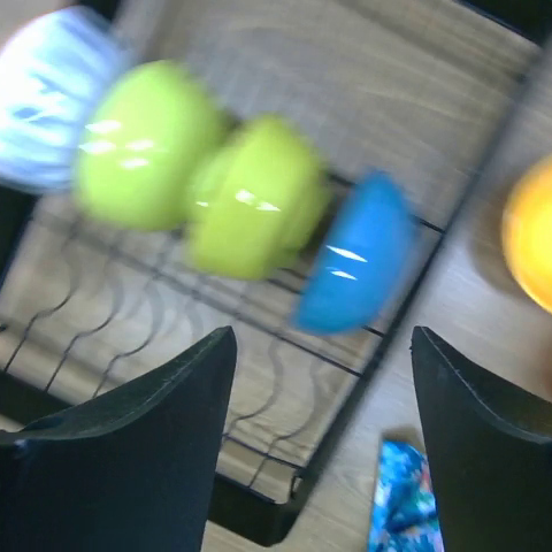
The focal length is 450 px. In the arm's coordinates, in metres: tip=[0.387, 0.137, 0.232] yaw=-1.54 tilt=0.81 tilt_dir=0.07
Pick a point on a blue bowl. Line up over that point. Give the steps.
Blue bowl: pixel (363, 253)
Where the gripper would land: (335, 303)
Gap right in the picture ≈ 0.016 m
Gap up in the picture ≈ 0.028 m
Picture right, in the arm's axes = (cos(yaw), sin(yaw)) = (cos(-1.54), sin(-1.54)) = (0.031, -1.000)
Picture up, in the arm's axes = (-sin(yaw), cos(yaw)) = (1.000, 0.031)
Move = gap right × picture right + gap up × picture up = 0.016 × (0.031, -1.000) + 0.028 × (1.000, 0.031) = (0.028, -0.015) m
Target = tip + move = (0.387, 0.137) + (0.028, -0.015) = (0.415, 0.122) m
Length of the move = √(0.028² + (-0.015)²) = 0.032 m
Lined up to begin with (within 0.02 m)? 0.032 ≥ 0.02, so no
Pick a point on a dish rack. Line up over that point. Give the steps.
Dish rack: pixel (404, 86)
Where the gripper would land: (335, 303)
Gap right in the picture ≈ 0.049 m
Gap up in the picture ≈ 0.154 m
Picture right, in the arm's axes = (cos(yaw), sin(yaw)) = (cos(-1.54), sin(-1.54)) = (0.031, -1.000)
Picture up, in the arm's axes = (-sin(yaw), cos(yaw)) = (1.000, 0.031)
Move = gap right × picture right + gap up × picture up = 0.049 × (0.031, -1.000) + 0.154 × (1.000, 0.031) = (0.156, -0.044) m
Target = tip + move = (0.387, 0.137) + (0.156, -0.044) = (0.543, 0.093) m
Length of the move = √(0.156² + (-0.044)²) = 0.162 m
Lined up to begin with (within 0.02 m)? 0.162 ≥ 0.02, so no
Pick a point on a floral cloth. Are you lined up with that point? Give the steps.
Floral cloth: pixel (404, 523)
Where the gripper would land: (335, 303)
Gap right in the picture ≈ 0.047 m
Gap up in the picture ≈ -0.180 m
Picture right, in the arm's axes = (cos(yaw), sin(yaw)) = (cos(-1.54), sin(-1.54)) = (0.031, -1.000)
Picture up, in the arm's axes = (-sin(yaw), cos(yaw)) = (1.000, 0.031)
Move = gap right × picture right + gap up × picture up = 0.047 × (0.031, -1.000) + (-0.180) × (1.000, 0.031) = (-0.179, -0.053) m
Target = tip + move = (0.387, 0.137) + (-0.179, -0.053) = (0.208, 0.084) m
Length of the move = √((-0.179)² + (-0.053)²) = 0.187 m
Lined up (within 0.02 m)? 0.187 ≥ 0.02, so no
